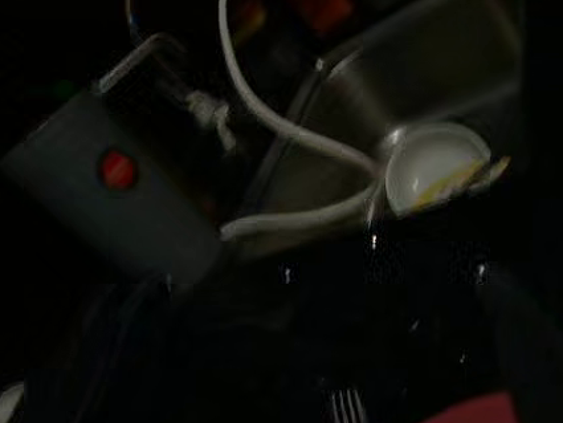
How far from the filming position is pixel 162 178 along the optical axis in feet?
2.02

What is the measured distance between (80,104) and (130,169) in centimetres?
8.5

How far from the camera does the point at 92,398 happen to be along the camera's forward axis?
73mm

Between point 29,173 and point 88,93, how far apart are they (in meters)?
0.11

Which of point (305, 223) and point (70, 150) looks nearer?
point (70, 150)

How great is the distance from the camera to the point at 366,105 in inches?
38.13

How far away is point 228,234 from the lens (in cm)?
69.6

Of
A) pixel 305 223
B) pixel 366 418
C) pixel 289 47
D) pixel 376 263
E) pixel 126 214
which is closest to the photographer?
pixel 366 418

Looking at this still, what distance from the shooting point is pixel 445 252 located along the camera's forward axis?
395 mm

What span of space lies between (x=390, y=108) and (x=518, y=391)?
0.93 meters

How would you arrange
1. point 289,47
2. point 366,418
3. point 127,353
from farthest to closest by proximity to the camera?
point 289,47 > point 366,418 > point 127,353

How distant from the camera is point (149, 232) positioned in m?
0.59

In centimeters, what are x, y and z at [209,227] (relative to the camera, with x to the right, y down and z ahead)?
(-8.8, 1.9, 66.2)

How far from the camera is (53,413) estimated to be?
69mm

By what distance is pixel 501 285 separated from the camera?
0.10 metres

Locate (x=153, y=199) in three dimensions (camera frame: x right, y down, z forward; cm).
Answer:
(-14.3, -1.4, 59.7)

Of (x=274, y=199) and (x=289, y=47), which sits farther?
(x=289, y=47)

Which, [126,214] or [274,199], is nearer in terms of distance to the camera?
[126,214]

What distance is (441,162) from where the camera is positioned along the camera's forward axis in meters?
0.81

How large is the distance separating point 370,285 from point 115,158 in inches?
11.91

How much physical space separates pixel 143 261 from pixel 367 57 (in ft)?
1.86

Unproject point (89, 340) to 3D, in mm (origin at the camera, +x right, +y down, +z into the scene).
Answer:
(-28, 19, 79)

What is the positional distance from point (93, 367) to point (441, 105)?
95.5cm
